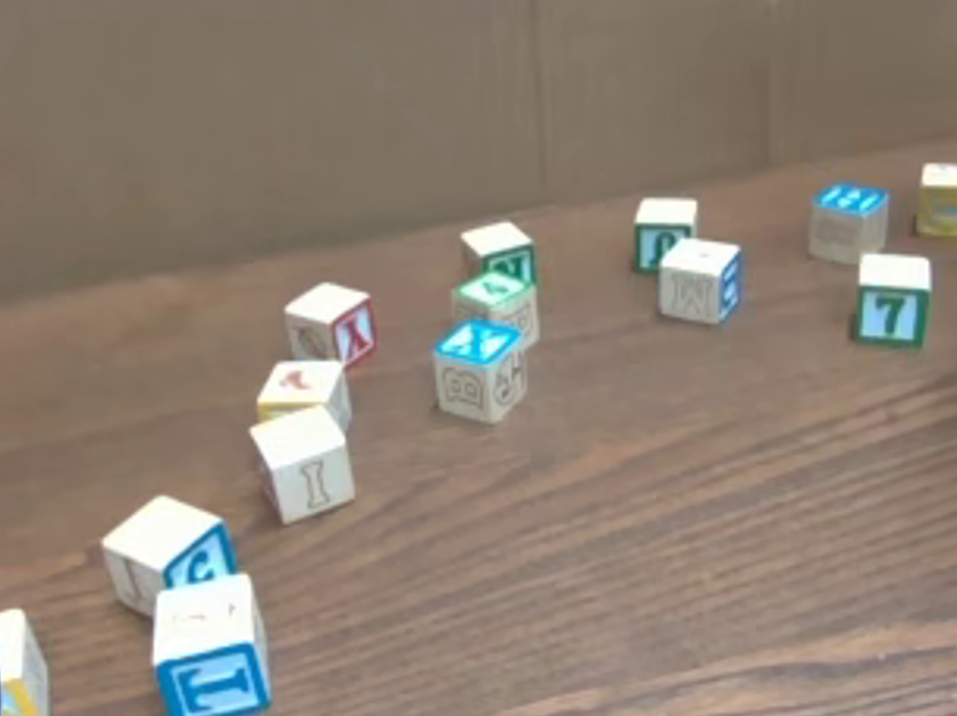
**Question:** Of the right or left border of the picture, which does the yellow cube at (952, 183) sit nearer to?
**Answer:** Right

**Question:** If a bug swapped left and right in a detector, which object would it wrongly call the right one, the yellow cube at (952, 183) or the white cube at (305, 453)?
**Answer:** The white cube

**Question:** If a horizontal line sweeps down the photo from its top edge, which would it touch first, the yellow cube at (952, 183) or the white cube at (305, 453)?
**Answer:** The yellow cube

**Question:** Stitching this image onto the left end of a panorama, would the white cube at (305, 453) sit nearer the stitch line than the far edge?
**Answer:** No

